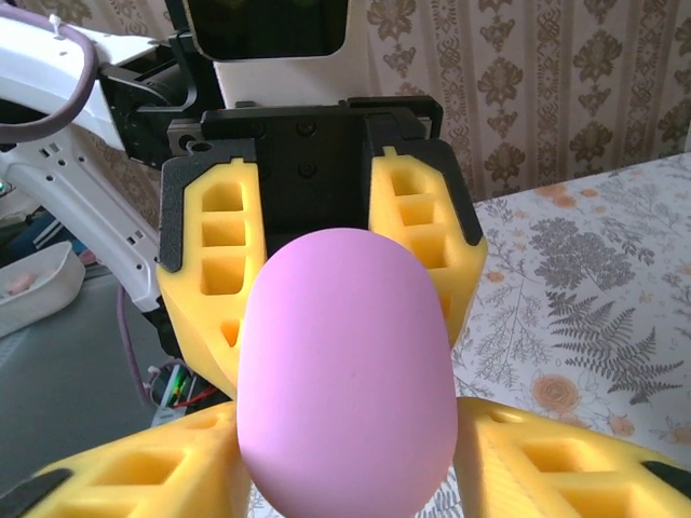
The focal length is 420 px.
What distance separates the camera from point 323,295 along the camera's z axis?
0.264 ft

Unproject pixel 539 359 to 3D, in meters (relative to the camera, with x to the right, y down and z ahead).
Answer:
(0.198, 0.105, 0.435)

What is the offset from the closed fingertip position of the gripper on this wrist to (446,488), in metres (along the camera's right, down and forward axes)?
(0.084, 0.164, 0.270)

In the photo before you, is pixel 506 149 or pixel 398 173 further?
pixel 506 149

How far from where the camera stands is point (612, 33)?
0.601 m

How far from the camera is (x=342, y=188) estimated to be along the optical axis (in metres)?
0.153

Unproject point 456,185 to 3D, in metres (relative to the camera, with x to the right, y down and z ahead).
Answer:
(0.031, -0.021, 0.120)

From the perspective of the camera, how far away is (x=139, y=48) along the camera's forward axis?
257mm

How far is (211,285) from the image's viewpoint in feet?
0.341

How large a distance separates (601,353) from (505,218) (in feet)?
0.855

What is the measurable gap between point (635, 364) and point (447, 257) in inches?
15.70

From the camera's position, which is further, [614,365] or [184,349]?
[614,365]

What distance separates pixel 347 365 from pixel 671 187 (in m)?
0.692

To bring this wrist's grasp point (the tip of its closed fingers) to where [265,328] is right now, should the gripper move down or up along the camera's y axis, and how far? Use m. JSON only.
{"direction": "up", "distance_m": 0.023}

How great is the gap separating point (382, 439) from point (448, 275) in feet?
0.156

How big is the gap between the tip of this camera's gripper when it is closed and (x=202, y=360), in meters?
0.038

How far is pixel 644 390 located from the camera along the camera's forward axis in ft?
1.252

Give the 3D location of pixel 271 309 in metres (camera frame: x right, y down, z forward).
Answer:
(-0.015, 0.010, 0.080)

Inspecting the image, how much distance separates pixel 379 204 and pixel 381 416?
0.210ft

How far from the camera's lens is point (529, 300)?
49.7 centimetres

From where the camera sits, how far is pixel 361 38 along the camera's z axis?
0.138m

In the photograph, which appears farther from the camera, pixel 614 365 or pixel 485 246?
pixel 614 365

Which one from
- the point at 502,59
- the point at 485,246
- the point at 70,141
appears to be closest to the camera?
the point at 485,246

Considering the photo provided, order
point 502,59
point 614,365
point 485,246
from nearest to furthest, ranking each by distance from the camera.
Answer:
point 485,246
point 614,365
point 502,59

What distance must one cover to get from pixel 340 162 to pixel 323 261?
7.1 centimetres

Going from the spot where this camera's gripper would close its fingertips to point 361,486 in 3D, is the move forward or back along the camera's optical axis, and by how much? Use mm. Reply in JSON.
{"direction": "back", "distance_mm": 24}

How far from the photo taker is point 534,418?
7.9 cm
